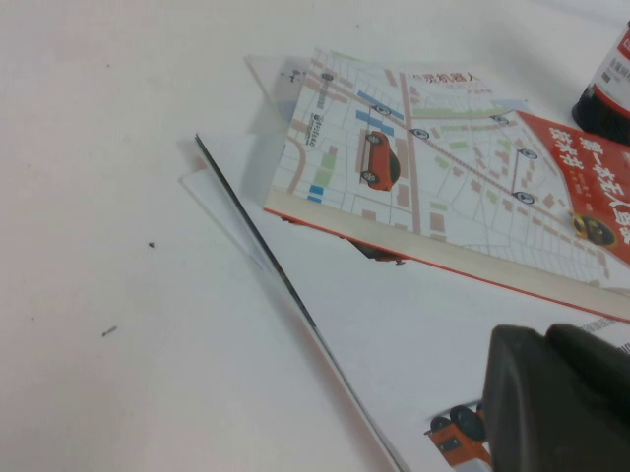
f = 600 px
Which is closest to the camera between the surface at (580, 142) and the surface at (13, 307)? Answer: surface at (13, 307)
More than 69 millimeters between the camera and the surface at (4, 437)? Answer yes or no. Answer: yes
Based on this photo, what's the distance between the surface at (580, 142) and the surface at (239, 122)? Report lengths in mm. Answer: 223
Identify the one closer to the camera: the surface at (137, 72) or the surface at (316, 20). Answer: surface at (137, 72)
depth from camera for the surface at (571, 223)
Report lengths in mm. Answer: 311
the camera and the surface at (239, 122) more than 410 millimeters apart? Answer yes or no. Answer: no
